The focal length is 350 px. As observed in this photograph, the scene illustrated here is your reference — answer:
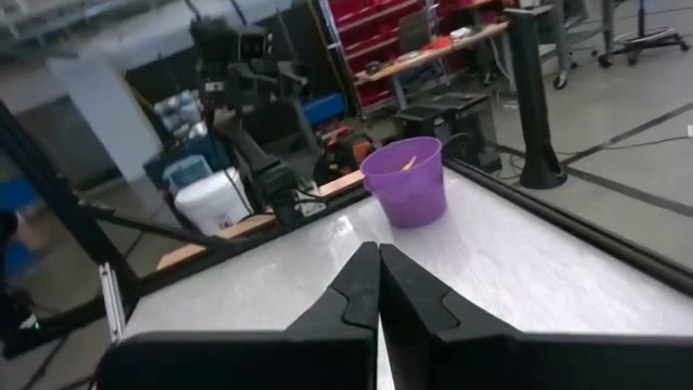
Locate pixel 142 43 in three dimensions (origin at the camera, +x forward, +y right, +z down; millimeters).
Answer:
(4039, -2378, -1769)

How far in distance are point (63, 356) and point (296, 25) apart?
143.64 inches

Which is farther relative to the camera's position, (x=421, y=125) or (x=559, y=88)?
(x=559, y=88)

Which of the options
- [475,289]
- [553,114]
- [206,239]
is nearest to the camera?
[475,289]

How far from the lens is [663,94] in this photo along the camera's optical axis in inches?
98.72

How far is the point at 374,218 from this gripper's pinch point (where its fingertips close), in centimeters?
58.5

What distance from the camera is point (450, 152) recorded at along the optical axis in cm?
78.5

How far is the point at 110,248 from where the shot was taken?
2.290 ft

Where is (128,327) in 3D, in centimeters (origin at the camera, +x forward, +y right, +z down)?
(65.5, -41.2, 24.6)

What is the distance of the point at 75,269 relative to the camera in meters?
3.398

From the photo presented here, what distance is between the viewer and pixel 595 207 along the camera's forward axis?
1722mm

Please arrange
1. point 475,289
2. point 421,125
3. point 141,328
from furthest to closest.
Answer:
point 421,125, point 141,328, point 475,289

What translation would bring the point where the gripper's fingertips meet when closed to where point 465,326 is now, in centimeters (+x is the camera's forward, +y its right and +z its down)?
(-4.9, 1.0, 0.4)

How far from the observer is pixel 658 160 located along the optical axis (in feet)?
6.119

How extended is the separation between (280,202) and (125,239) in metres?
3.996

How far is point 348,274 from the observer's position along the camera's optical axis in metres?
0.082

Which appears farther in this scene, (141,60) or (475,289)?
(141,60)

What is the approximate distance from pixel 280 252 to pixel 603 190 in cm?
186.0

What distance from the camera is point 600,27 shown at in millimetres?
3420

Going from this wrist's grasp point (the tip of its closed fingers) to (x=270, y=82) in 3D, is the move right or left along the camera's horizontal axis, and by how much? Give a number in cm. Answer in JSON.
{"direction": "left", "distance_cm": 11.4}

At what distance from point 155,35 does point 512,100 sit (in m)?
4.014

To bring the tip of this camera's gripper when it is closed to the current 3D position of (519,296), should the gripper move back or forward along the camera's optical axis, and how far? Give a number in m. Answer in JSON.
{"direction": "forward", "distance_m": 0.300}

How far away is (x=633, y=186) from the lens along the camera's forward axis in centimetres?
175.4

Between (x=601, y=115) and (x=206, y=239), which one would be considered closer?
(x=206, y=239)

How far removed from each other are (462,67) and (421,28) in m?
1.137

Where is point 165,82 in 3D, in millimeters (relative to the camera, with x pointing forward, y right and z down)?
(4217, -2202, -1373)

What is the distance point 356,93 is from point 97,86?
9.859 ft
